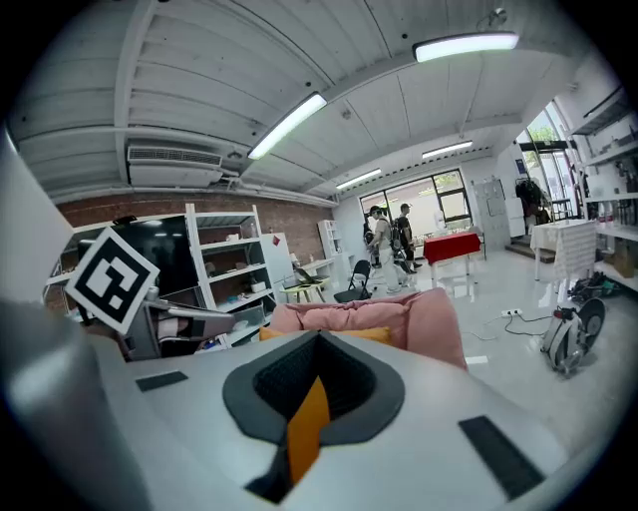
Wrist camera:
Depth check: which is nearer the camera, the point at <355, 320> or the point at <253, 236>? point at <355, 320>
Depth check: which is nearer the camera, the point at <275, 219> or the point at <434, 261>? point at <434, 261>
Depth check: which is nearer the camera, the point at <339, 297> or the point at <417, 285>? point at <339, 297>
I want to know how far the point at <348, 166> is from the camera. Measure in meters. Leave out the unit. 3.11
For the log: distance between the point at <348, 166> and the point at <434, 261>? Measure in meters. Leave out the unit. 2.66
